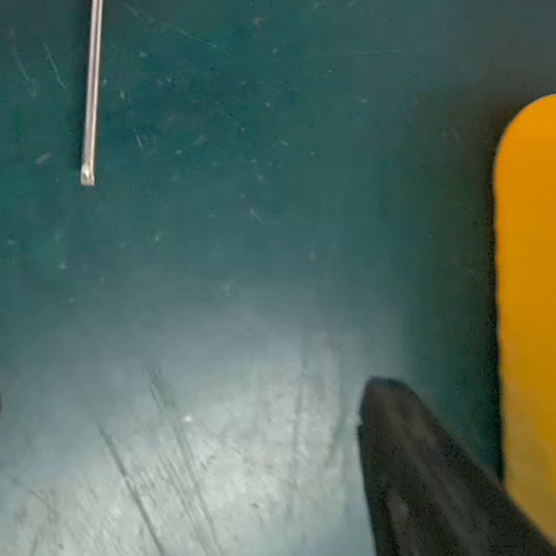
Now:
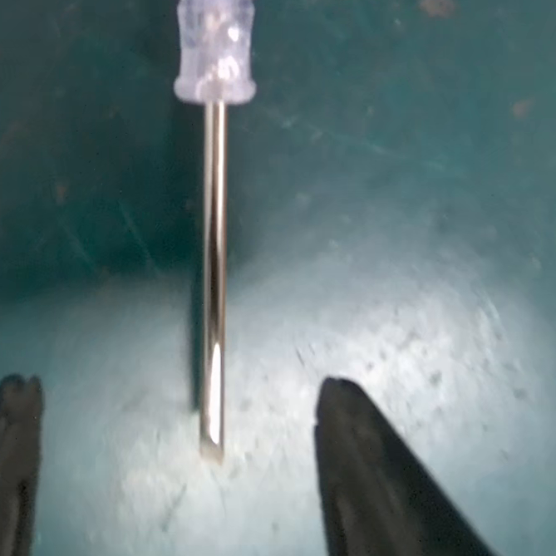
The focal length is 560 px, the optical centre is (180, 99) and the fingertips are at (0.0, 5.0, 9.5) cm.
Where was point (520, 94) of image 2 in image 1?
[256, 14]
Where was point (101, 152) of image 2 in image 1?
[36, 14]
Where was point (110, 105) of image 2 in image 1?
out of view
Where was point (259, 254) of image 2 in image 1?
[117, 81]
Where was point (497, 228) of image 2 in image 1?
[246, 82]
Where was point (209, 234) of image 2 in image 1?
[92, 59]
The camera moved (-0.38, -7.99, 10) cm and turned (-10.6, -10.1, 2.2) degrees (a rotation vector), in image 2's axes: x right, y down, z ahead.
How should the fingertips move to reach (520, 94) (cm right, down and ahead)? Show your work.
In image 1: (256, 14)
Lens distortion: small
With the camera's turn undone = (256, 14) rotated by (10.6, 10.1, -2.2) degrees = (361, -108)
Disparity in y = -108 - 94 = -202 px
Pixels from centre = -108 - 99 = -207 px
Depth = (focal length × move down - pixels from centre × move ahead) / disparity = (560 × (-7.99) - (-207) × 10) / (-202) = (-4474.4 - (-2070)) / (-202) = -2404.4 / (-202) = 11.9 cm
Right of the camera = (x - centre x) × depth / focal length = (520 - 180) × 11.9 / 560 = 7.2 cm
Down from the camera = (y - centre y) × depth / focal length = (94 - 99) × 11.9 / 560 = -0.1 cm
From the fingertips = (right, down, depth) - fingertips = (7.2, -0.1, 11.9) - (0.0, 5.0, 9.5) = (7.2, -5.1, 2.4) cm
Between the fingers? no
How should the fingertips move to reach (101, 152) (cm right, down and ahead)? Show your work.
In image 1: (36, 14)
Lens distortion: small
With the camera's turn undone = (36, 14) rotated by (10.6, 10.1, -2.2) degrees = (129, -88)
Disparity in y = -88 - 152 = -240 px
Pixels from centre = -88 - 99 = -187 px
Depth = (focal length × move down - pixels from centre × move ahead) / disparity = (560 × (-7.99) - (-187) × 10) / (-240) = (-4474.4 - (-1870)) / (-240) = -2604.4 / (-240) = 10.9 cm
Right of the camera = (x - centre x) × depth / focal length = (101 - 180) × 10.9 / 560 = -1.5 cm
Down from the camera = (y - centre y) × depth / focal length = (152 - 99) × 10.9 / 560 = 1.0 cm
From the fingertips = (right, down, depth) - fingertips = (-1.5, 1.0, 10.9) - (0.0, 5.0, 9.5) = (-1.5, -4.0, 1.4) cm
Between the fingers? no
